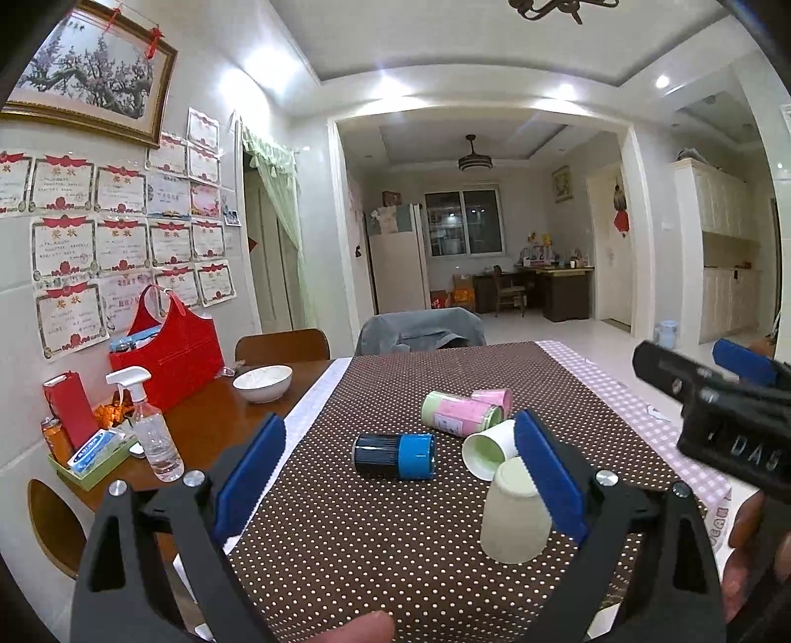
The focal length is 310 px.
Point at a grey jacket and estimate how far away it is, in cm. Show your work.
Pixel: (420, 332)
Edge pixels: (358, 336), (483, 326)
Span in pixels = √((483 − 358)² + (336 − 326)²) = 125 px
True span ≈ 50.8 cm
Distance from the camera = focal length × true span ÷ span in pixels = 310 × 50.8 ÷ 125 = 126.0 cm
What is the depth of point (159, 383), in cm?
67.6
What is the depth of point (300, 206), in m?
2.436
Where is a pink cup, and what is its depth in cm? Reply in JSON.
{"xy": [495, 398], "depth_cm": 50.0}
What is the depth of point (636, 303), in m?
2.651
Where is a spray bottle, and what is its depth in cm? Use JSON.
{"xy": [151, 426], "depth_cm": 38.6}
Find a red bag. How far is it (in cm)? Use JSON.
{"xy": [168, 346], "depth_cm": 72.8}
